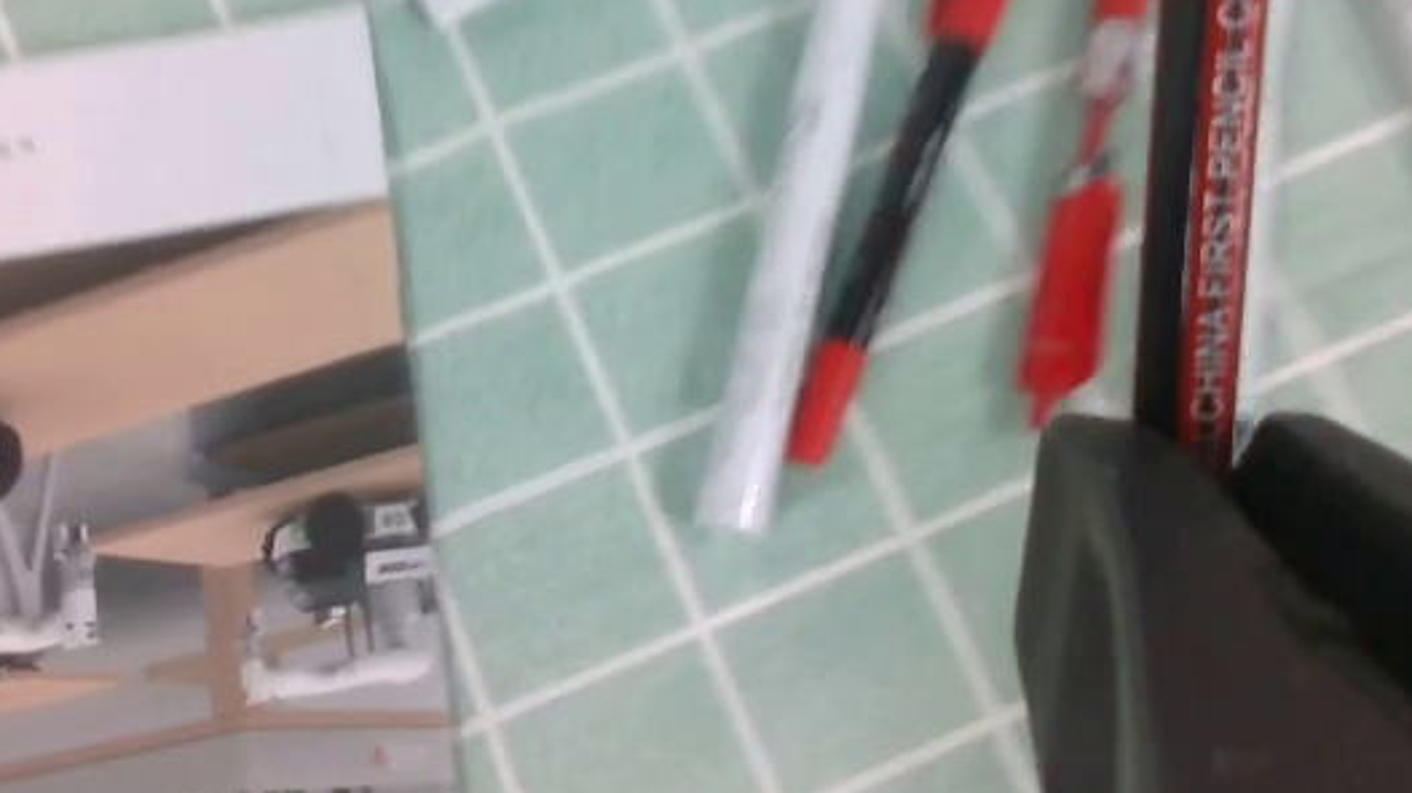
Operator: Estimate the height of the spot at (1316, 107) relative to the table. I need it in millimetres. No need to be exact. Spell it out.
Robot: Zero millimetres.
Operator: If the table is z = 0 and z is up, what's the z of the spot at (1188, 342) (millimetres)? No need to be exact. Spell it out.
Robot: Two hundred forty-four millimetres.
